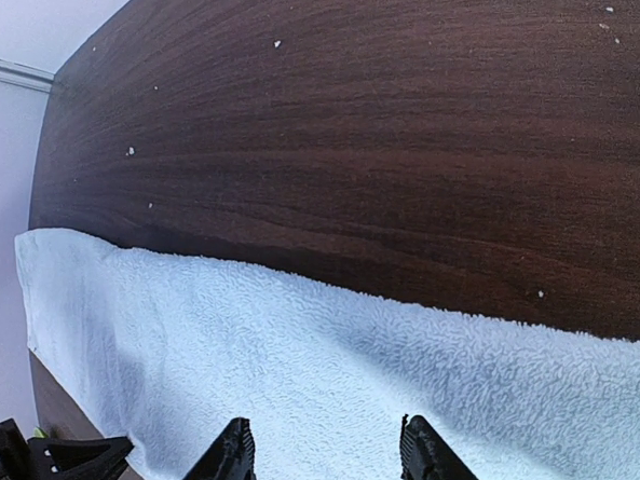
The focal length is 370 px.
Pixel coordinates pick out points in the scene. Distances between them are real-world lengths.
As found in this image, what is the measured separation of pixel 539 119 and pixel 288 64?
11.0 cm

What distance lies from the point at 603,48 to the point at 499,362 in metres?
0.11

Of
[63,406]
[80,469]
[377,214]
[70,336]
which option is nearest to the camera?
[377,214]

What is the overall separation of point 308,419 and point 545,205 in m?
0.12

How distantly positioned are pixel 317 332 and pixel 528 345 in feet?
0.24

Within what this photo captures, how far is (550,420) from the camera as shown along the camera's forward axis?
8.6cm

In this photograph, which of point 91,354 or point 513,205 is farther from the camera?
point 91,354

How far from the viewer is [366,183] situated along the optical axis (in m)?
0.13

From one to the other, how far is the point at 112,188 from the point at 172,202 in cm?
8.9

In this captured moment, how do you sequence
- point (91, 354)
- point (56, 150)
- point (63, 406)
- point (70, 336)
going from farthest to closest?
point (56, 150)
point (63, 406)
point (70, 336)
point (91, 354)

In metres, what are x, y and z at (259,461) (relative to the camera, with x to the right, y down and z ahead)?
(-0.028, 0.101, 0.145)

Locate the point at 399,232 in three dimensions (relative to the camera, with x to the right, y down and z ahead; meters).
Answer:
(0.027, -0.003, 0.123)

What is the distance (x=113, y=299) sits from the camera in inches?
8.41

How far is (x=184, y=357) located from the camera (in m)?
0.17

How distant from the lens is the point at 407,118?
0.12 meters

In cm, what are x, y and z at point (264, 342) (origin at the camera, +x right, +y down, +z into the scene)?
(-2.2, 4.1, 14.3)

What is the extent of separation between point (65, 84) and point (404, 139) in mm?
479

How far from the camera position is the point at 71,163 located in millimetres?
314

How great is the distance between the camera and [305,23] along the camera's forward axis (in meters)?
0.15

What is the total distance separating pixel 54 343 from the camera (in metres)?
0.31

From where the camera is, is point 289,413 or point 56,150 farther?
point 56,150

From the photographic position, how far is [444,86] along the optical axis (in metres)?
0.12
